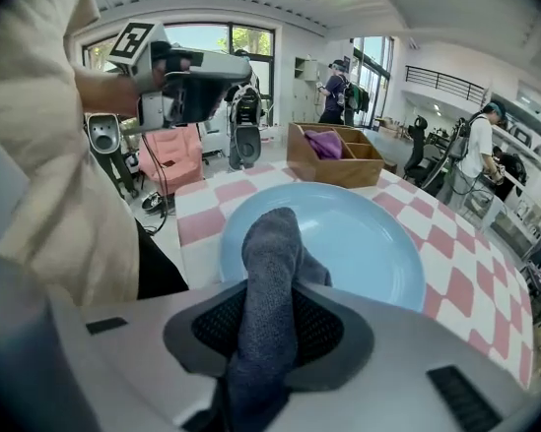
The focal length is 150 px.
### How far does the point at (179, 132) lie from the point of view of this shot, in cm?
It's about 139.2 centimetres away.

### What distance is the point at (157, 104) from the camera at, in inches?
5.1 inches.

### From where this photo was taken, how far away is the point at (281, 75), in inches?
Somewhere near 87.3 inches.

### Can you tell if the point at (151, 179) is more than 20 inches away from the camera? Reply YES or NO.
YES

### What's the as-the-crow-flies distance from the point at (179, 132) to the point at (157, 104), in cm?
approx 174.5 centimetres

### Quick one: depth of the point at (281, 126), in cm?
Its depth is about 284.7 centimetres.

